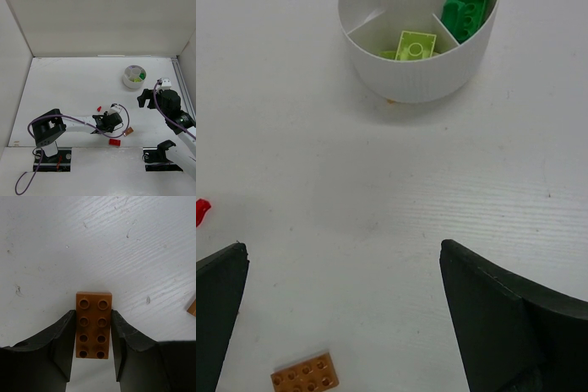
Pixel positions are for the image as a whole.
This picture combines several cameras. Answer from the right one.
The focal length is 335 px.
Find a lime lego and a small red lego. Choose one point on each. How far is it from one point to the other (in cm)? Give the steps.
Lime lego: pixel (416, 43), depth: about 30.3 cm
Small red lego: pixel (196, 212), depth: about 39.3 cm
Offset across the image: about 28.9 cm
Depth offset = 39.3 - 30.3 = 9.0 cm
Distance = sqrt(offset across the image^2 + depth offset^2) = sqrt(28.9^2 + 9.0^2) = 30.3 cm
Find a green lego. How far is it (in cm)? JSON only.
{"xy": [466, 15], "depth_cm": 32.0}
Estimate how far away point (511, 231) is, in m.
0.327
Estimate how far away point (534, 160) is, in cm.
33.8
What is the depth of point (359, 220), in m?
0.363
